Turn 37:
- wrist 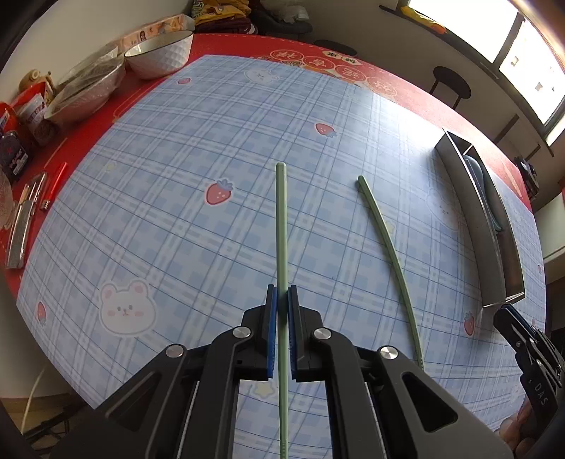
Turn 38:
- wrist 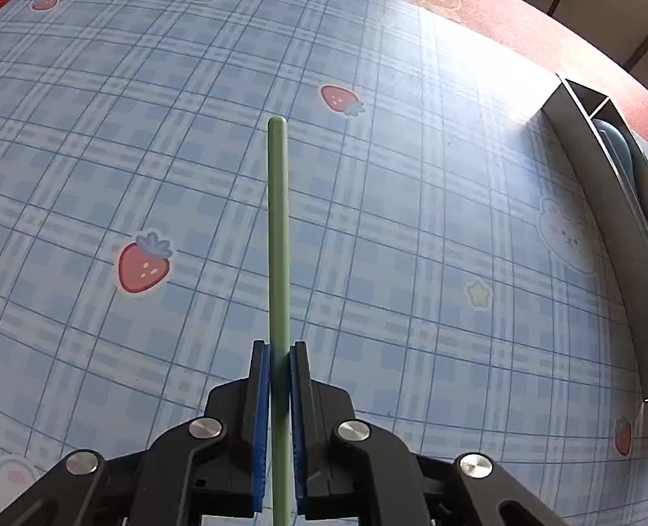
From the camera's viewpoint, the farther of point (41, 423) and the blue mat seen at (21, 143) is the blue mat seen at (21, 143).
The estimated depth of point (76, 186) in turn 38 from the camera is 17.2 cm.
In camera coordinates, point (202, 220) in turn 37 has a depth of 18.7 cm.
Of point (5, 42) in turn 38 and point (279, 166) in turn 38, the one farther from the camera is point (5, 42) in turn 38.
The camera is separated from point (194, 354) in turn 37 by 6.5 cm.
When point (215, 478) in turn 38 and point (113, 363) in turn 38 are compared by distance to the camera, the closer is point (215, 478) in turn 38.
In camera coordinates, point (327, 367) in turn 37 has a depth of 6.1 cm.
